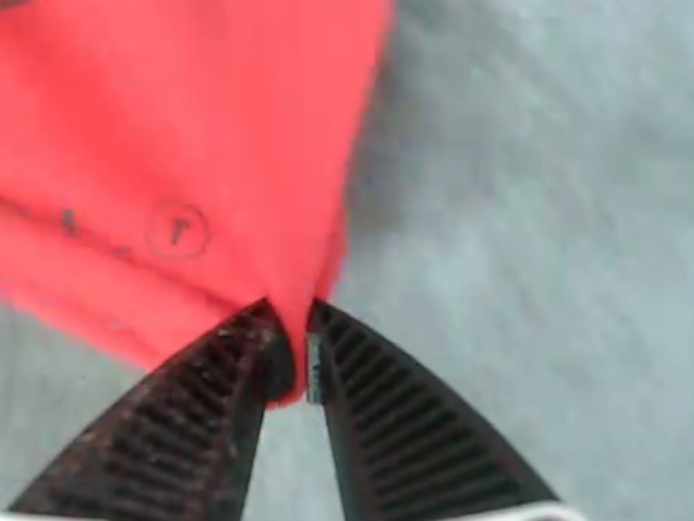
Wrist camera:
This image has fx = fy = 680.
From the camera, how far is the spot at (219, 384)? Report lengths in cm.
11 cm.
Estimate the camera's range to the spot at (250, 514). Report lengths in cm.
25 cm.
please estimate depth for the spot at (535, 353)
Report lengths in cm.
21 cm.
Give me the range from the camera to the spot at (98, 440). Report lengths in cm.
9 cm.
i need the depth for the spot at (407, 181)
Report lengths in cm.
19 cm.
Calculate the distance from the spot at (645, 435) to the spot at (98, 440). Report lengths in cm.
19 cm.
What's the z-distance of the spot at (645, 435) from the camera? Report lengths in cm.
23 cm.
